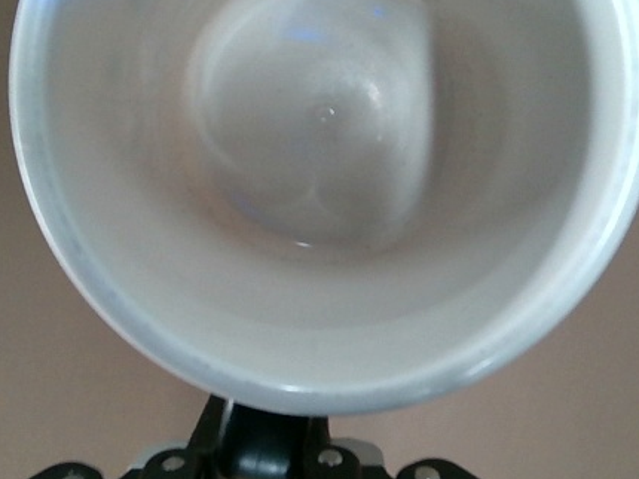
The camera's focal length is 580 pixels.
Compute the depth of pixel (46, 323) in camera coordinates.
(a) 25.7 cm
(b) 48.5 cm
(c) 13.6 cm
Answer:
(a)
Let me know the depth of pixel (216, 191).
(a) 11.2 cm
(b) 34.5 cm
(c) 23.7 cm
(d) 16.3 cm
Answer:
(d)
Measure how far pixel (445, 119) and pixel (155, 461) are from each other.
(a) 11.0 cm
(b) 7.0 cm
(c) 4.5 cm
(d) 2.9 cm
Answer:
(a)
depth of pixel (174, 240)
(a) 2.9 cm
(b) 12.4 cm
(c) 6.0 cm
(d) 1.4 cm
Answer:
(b)
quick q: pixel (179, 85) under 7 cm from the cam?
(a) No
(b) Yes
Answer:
(a)
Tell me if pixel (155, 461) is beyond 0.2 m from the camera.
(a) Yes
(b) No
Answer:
(b)
